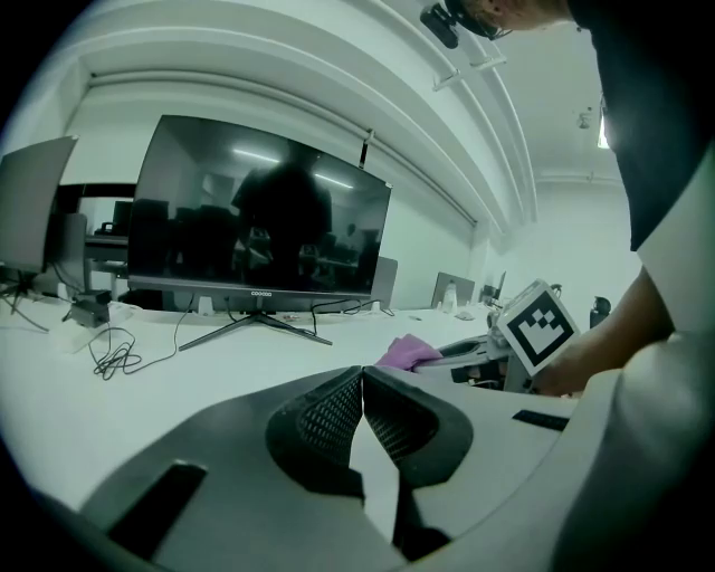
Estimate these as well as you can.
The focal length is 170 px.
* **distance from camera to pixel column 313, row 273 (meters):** 0.401
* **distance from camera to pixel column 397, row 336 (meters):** 0.523
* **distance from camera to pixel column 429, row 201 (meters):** 1.264
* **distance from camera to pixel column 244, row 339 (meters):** 0.333
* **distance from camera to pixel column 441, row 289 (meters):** 1.024
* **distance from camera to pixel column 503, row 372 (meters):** 0.137
